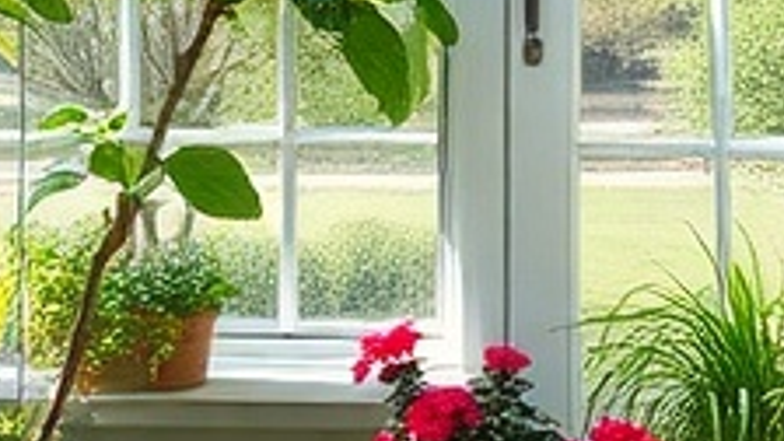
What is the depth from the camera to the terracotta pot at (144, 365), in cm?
670.3
